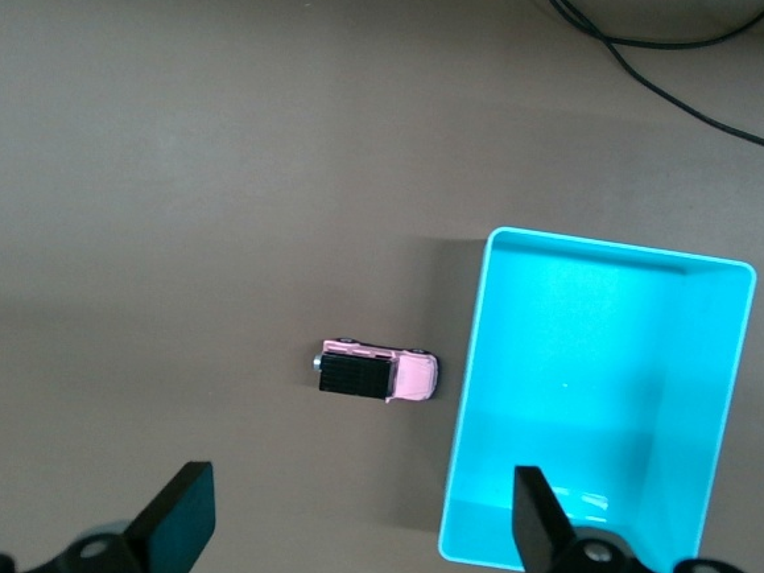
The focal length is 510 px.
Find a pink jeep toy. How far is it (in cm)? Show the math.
Pixel: (355, 369)
Edge pixels: (371, 396), (379, 346)
Apparent span = sqrt((379 - 371)**2 + (396 - 346)**2) = 51 px
Real span ~ 5.2 cm
Distance from the camera = focal length * real span / apparent span = 510 * 5.2 / 51 = 52.0 cm
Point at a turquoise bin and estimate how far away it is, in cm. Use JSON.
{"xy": [602, 365], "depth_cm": 54.7}
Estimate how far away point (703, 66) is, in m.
0.52
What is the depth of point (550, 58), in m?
0.53
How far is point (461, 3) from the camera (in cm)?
52.3
